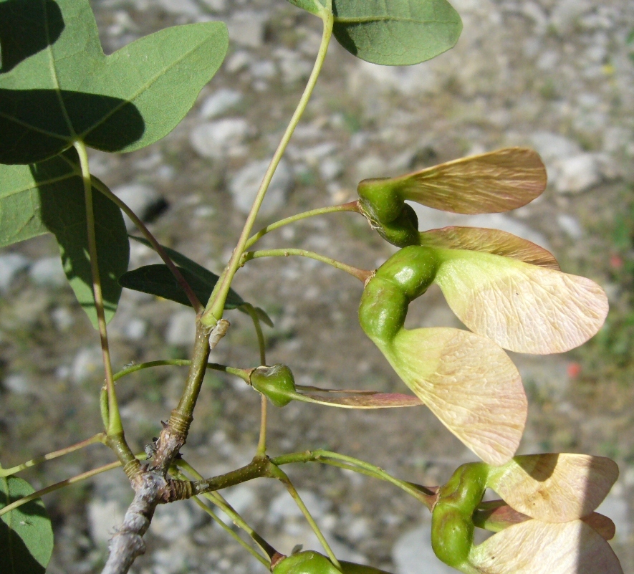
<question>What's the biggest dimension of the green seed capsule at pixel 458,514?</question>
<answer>The maximum extent of the green seed capsule at pixel 458,514 is roughly 0.5 inches.</answer>
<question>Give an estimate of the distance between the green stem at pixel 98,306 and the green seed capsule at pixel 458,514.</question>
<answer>The green stem at pixel 98,306 and the green seed capsule at pixel 458,514 are 2.0 inches apart.</answer>
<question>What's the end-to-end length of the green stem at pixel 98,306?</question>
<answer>The overall length of the green stem at pixel 98,306 works out to 1.5 inches.</answer>
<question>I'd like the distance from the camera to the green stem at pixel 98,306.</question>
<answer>The camera sees the green stem at pixel 98,306 at a depth of 4.8 inches.</answer>
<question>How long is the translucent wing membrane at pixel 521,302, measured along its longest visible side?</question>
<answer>In real life, the translucent wing membrane at pixel 521,302 is about 0.8 inches long.</answer>
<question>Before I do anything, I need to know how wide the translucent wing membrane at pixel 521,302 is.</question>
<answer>The width of the translucent wing membrane at pixel 521,302 is 0.4 inches.</answer>
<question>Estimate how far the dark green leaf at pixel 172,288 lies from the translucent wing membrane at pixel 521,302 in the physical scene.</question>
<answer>The distance from the translucent wing membrane at pixel 521,302 to the dark green leaf at pixel 172,288 is 1.9 inches.</answer>
